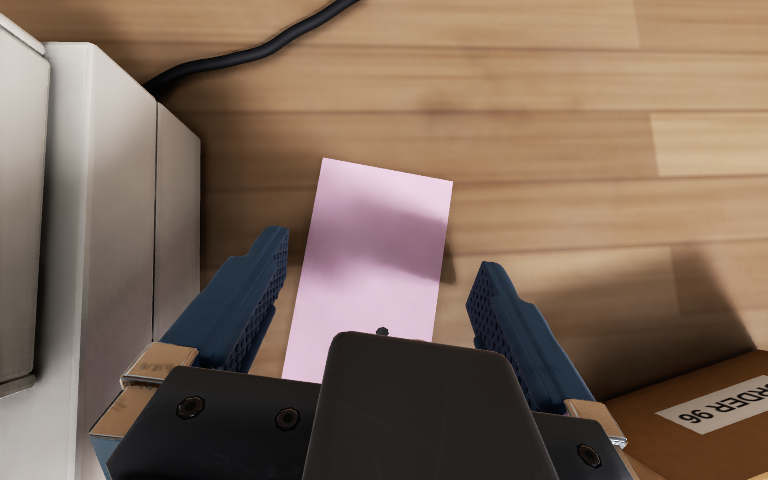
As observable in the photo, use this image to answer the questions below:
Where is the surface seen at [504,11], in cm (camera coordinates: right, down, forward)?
(7.6, -14.4, 20.4)

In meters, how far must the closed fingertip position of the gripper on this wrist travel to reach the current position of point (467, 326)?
0.062

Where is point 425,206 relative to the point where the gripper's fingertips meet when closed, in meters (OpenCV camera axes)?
(0.024, -0.033, 0.026)

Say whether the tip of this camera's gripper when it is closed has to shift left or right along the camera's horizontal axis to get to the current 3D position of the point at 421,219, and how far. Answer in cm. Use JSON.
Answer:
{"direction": "right", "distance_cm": 2.2}

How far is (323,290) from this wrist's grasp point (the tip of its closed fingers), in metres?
0.037

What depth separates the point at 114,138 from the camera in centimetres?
11.0

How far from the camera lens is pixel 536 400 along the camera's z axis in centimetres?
9.2

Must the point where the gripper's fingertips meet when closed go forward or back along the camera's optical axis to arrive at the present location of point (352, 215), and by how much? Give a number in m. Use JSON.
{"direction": "forward", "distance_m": 0.021}

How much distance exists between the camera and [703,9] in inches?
8.63

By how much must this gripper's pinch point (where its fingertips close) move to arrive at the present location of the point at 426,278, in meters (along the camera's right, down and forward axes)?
(0.024, 0.007, 0.021)

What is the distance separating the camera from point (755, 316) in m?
0.197

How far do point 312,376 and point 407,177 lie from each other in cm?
11.9

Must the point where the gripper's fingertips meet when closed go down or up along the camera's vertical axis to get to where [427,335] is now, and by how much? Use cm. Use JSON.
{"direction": "down", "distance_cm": 3.8}

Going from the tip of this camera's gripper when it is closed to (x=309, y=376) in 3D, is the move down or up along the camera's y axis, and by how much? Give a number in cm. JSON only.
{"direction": "down", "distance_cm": 5.6}

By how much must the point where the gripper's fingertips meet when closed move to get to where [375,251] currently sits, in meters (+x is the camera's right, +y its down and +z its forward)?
(-0.004, -0.008, 0.020)

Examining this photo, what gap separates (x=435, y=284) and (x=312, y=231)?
0.073 metres

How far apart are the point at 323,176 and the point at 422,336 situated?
10.3 centimetres

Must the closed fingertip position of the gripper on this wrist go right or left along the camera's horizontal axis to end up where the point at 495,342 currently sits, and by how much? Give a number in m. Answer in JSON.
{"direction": "right", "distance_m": 0.044}

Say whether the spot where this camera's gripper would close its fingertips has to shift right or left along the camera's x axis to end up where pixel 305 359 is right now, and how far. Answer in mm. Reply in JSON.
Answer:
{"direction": "left", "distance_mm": 40}

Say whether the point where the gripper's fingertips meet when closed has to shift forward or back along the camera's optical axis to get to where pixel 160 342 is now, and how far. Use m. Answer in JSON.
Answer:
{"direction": "back", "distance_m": 0.077}
